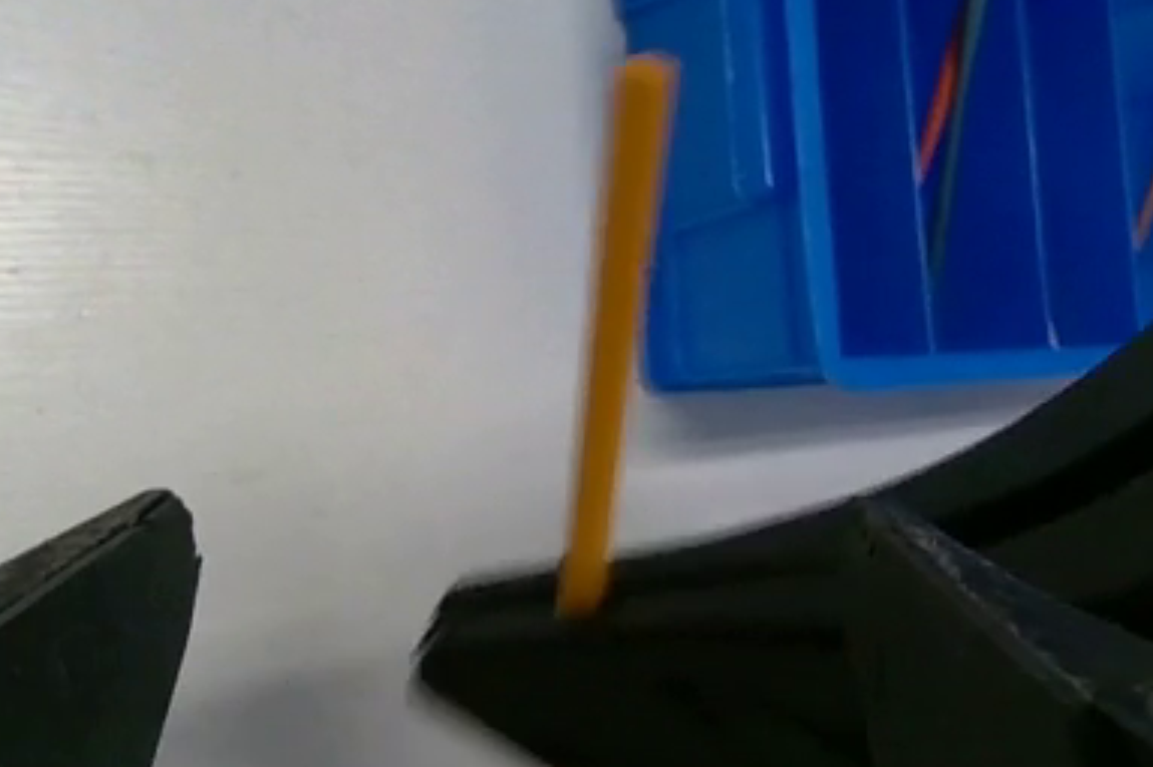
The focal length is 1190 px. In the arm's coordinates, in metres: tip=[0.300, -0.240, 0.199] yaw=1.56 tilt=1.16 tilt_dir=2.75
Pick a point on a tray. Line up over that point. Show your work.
Tray: pixel (705, 52)
Spot straight below the gripper: (54, 537)
Offset right in the picture ≈ 0.180 m
Offset up in the picture ≈ 0.159 m
Picture right, in the arm's axes = (cos(yaw), sin(yaw)) = (cos(1.56), sin(1.56)) = (0.011, 1.000)
Picture up, in the arm's axes = (-sin(yaw), cos(yaw)) = (-1.000, 0.011)
Move = offset right * picture right + offset up * picture up = 0.180 * (0.011, 1.000) + 0.159 * (-1.000, 0.011) = (-0.157, 0.182) m
Goal = tip + move = (0.300, -0.240) + (-0.157, 0.182) = (0.143, -0.058) m
Length of the move = sqrt((-0.157)^2 + 0.182^2) = 0.240 m
Lined up already (within 0.02 m)? 0.240 >= 0.02, so no
